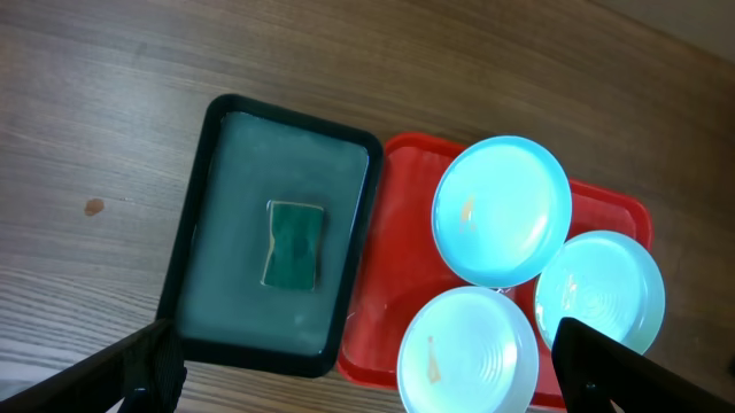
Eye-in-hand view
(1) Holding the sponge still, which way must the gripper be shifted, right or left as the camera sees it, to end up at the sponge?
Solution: left
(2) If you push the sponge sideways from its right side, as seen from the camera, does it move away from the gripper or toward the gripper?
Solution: away from the gripper
